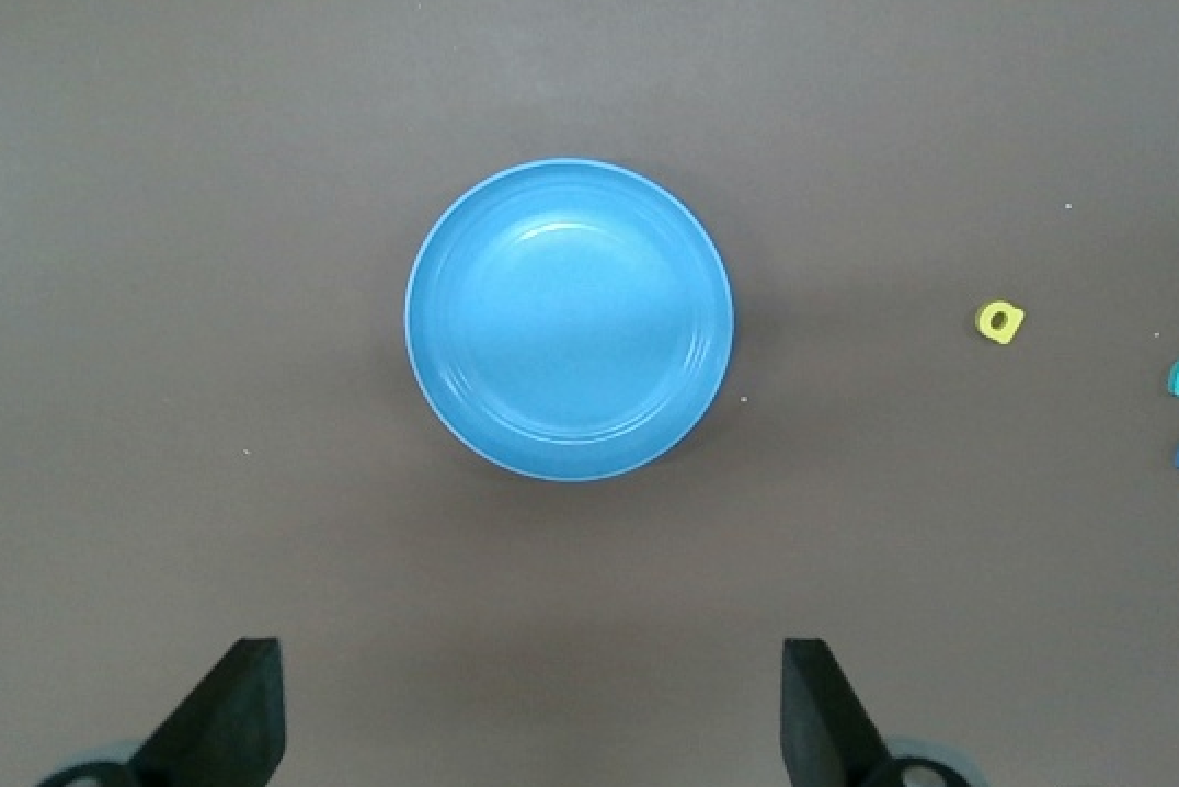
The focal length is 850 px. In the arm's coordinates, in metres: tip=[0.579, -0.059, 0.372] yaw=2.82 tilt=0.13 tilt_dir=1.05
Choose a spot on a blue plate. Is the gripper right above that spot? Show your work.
Blue plate: pixel (568, 299)
Where the gripper would land: (586, 306)
Error right in the picture ~ -0.012 m
Error up in the picture ~ 0.004 m
Picture right, in the arm's axes = (cos(yaw), sin(yaw)) = (cos(2.82), sin(2.82)) = (-0.949, 0.316)
Picture up, in the arm's axes = (-sin(yaw), cos(yaw)) = (-0.316, -0.949)
Move = error right * picture right + error up * picture up = -0.012 * (-0.949, 0.316) + 0.004 * (-0.316, -0.949) = (0.010, -0.008) m
Goal = tip + move = (0.579, -0.059) + (0.010, -0.008) = (0.589, -0.067) m
Length of the move = sqrt(0.010**2 + (-0.008)**2) = 0.013 m
Lined up (within 0.02 m)? 0.013 < 0.02, so yes
